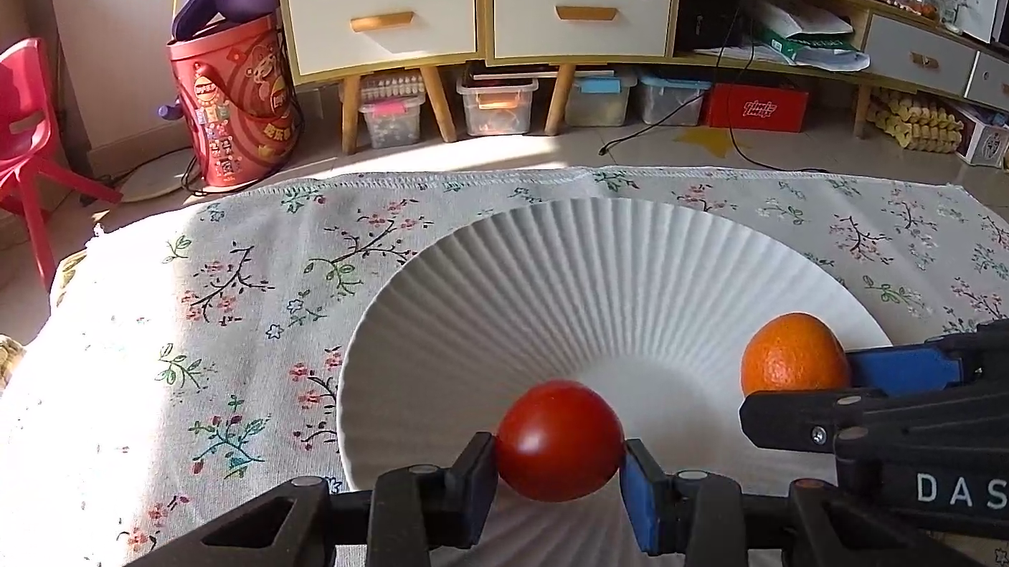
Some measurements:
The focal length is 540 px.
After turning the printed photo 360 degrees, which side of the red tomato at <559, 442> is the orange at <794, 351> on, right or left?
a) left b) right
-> b)
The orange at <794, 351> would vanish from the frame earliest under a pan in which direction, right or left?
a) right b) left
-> b)
